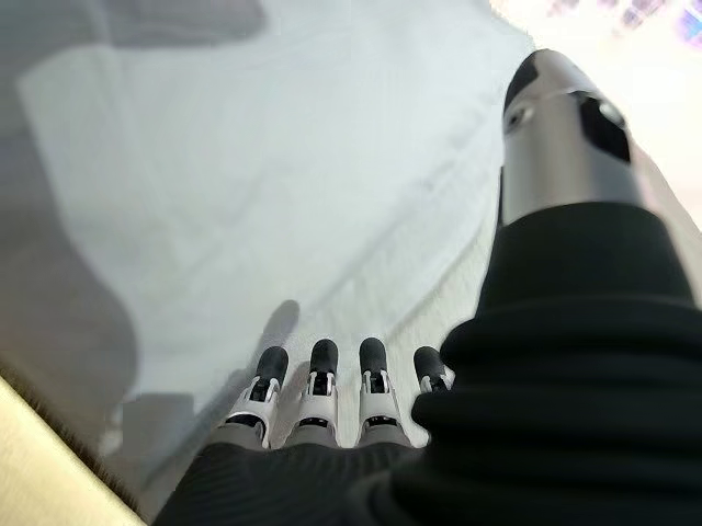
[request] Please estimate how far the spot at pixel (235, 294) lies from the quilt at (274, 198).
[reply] Just about 2.6 inches.
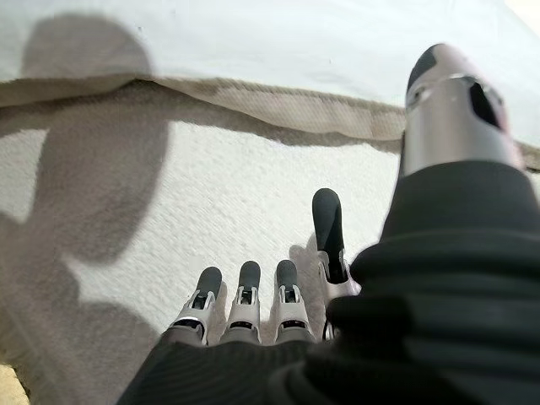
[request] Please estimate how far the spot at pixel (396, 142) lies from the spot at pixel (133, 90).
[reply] Just about 8.9 inches.
